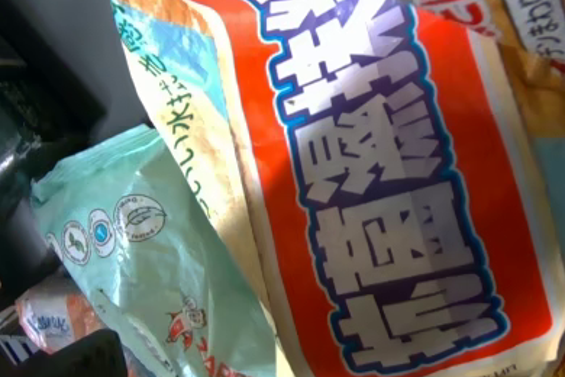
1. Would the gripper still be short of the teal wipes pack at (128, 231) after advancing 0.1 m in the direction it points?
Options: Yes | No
No
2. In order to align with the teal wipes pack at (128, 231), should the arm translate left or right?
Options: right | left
left
